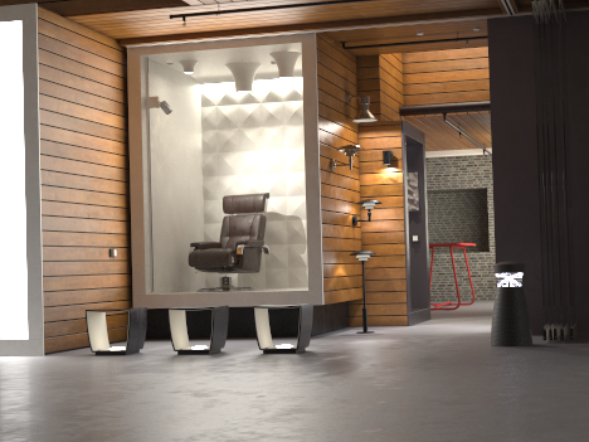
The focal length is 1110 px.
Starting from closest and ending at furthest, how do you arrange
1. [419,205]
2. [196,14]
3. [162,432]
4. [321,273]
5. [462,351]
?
[162,432], [462,351], [196,14], [321,273], [419,205]

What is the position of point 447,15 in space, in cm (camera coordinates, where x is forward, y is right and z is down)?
(1047, 144, -194)

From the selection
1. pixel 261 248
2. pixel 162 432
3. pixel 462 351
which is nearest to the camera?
pixel 162 432

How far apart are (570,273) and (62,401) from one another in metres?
4.76

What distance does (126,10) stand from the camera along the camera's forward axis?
33.6 feet

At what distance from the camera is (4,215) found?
9.95 meters

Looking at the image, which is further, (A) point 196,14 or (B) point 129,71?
(B) point 129,71

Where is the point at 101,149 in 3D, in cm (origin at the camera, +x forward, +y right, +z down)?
(1102, -188, -70)

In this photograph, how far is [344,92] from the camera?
12.1m

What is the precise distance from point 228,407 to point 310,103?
571cm

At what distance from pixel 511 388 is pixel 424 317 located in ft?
23.9

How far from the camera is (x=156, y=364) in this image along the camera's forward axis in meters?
8.48

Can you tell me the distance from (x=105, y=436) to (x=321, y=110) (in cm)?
668

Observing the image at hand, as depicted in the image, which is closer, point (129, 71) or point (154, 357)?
point (154, 357)

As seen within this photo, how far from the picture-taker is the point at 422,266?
13.7 metres

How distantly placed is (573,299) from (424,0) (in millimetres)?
2972

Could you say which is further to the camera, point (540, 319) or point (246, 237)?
point (246, 237)

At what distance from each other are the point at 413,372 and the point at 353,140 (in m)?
5.50

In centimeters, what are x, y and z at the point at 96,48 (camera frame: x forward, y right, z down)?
(1100, -193, -168)

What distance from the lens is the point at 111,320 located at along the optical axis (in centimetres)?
1108

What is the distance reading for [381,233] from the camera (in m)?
12.5

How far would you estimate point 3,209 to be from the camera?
9.96m

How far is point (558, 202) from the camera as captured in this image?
9268 millimetres
